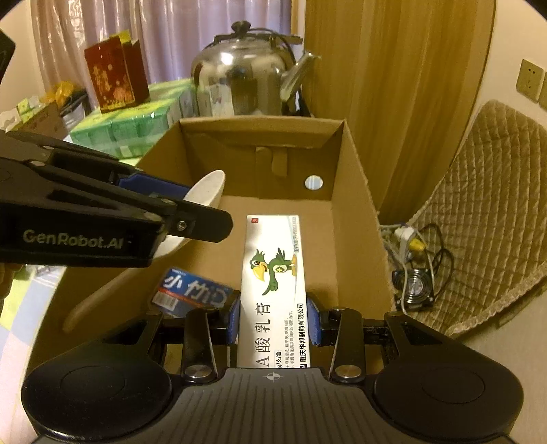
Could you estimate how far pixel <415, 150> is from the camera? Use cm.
Pixel <415, 150> sits about 52.5 cm away.
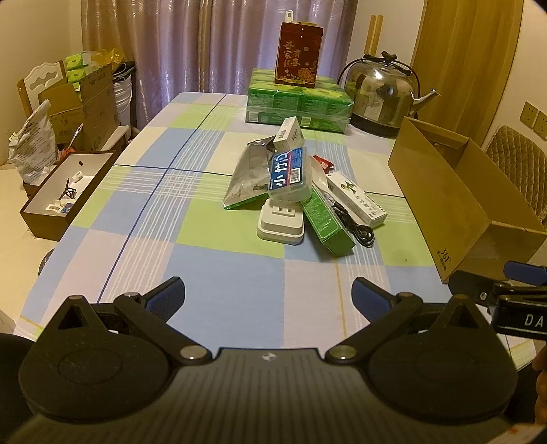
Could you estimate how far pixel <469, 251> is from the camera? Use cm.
Pixel <469, 251> sits about 26.0 cm away.
